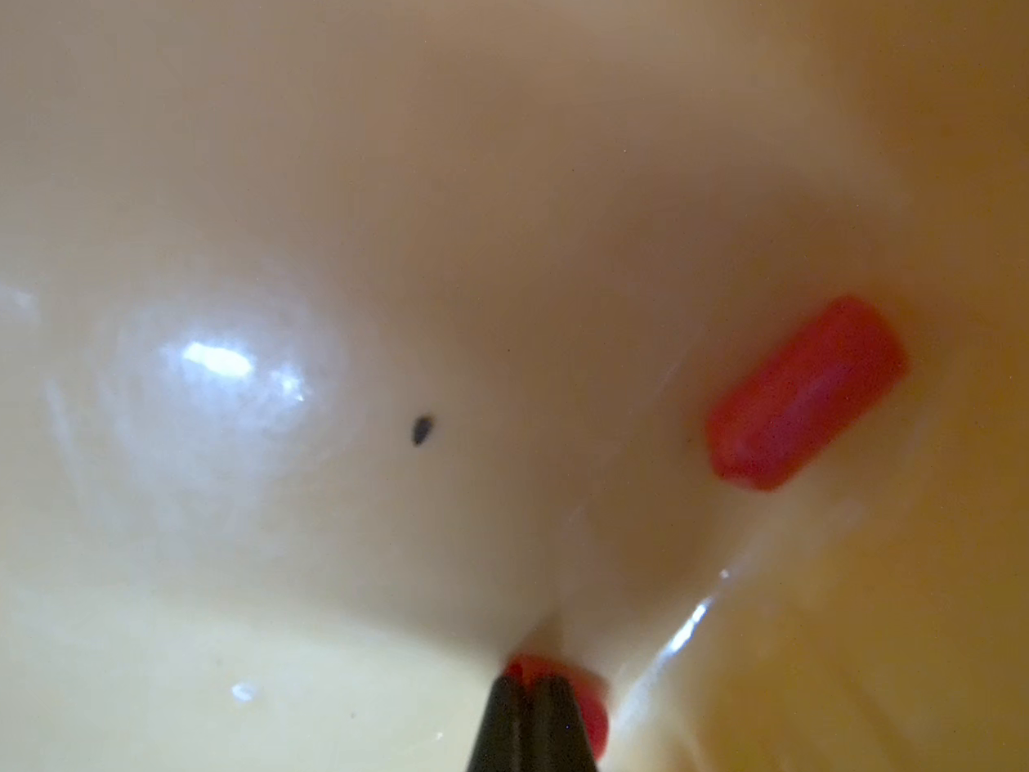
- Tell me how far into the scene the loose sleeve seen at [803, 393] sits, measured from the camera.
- Approx. 77 millimeters.
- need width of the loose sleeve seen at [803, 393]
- Approx. 15 millimeters.
